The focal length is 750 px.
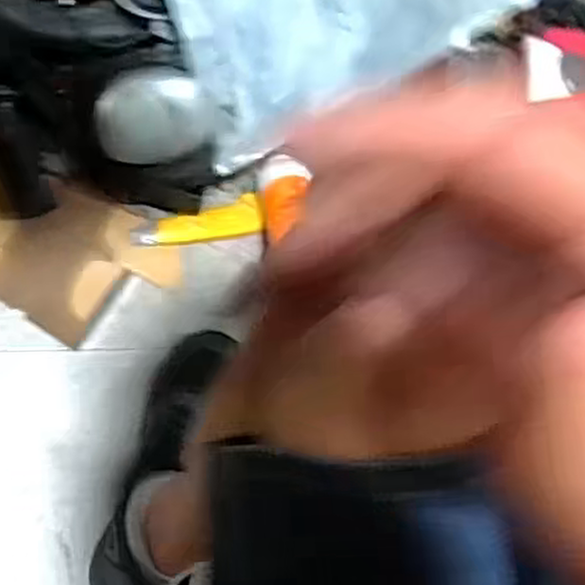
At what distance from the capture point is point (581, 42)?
2.504 ft

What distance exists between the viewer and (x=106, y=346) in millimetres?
732

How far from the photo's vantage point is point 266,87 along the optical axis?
763mm

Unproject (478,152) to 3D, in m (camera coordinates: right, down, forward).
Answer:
(0.036, -0.027, 0.165)

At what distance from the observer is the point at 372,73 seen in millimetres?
772

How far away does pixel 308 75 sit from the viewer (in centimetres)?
77.1

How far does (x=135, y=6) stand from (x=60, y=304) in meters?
0.309

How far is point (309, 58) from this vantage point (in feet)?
2.517

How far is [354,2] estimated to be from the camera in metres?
0.759

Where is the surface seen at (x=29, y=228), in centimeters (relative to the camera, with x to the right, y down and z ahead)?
(-27.4, -6.4, 74.2)

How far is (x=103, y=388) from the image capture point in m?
0.724

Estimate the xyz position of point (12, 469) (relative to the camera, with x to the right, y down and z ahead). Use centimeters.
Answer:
(-28.1, 17.7, 69.2)

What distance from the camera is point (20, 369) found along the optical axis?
2.330ft
